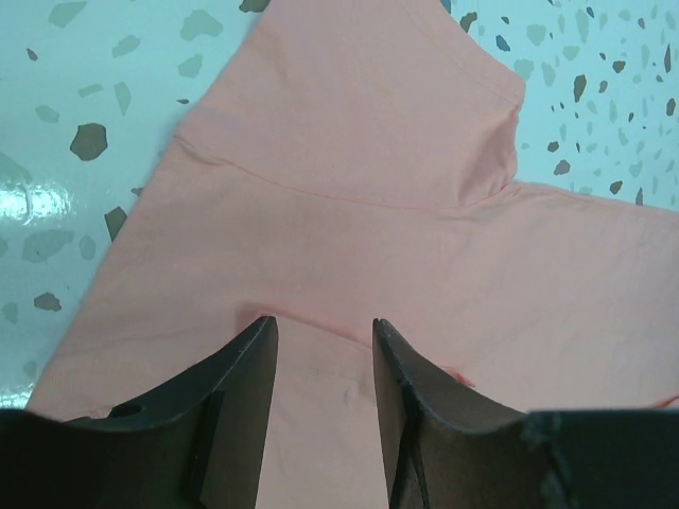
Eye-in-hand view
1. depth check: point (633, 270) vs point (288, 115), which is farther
Point (633, 270)
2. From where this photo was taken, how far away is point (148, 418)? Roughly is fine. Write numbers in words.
Six centimetres
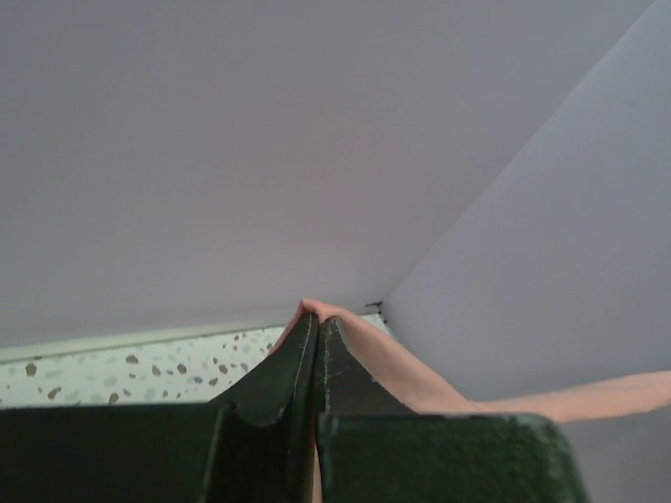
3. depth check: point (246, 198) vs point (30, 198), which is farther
Point (246, 198)
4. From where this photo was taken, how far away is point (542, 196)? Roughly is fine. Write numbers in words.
Eighty-two centimetres
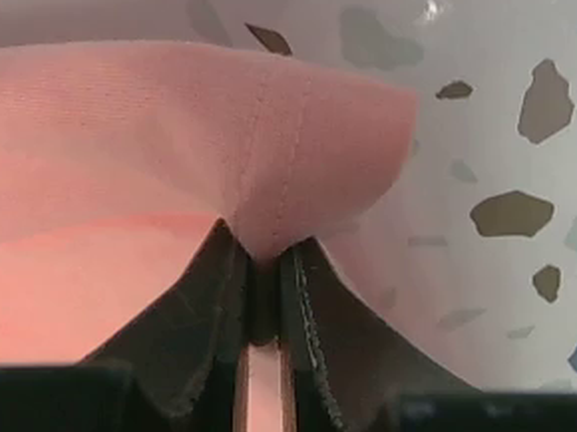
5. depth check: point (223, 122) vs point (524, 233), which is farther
Point (524, 233)
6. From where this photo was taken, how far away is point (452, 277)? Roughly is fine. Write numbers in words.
Twenty-three centimetres
